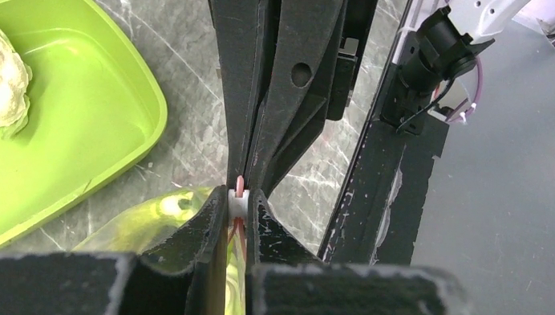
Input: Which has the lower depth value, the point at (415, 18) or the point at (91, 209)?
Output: The point at (91, 209) sits closer.
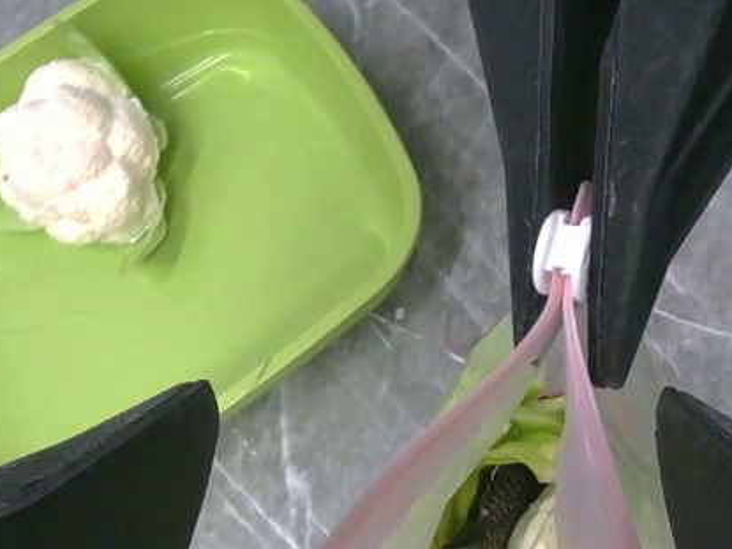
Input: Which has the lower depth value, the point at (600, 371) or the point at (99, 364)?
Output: The point at (600, 371) sits closer.
